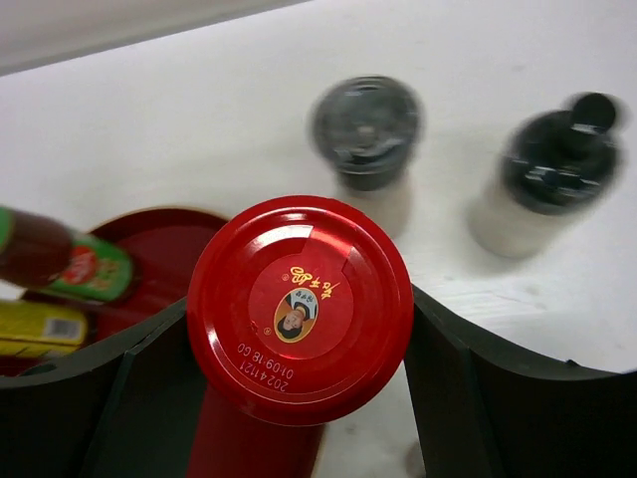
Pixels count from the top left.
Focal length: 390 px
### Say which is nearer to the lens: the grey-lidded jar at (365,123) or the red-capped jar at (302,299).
red-capped jar

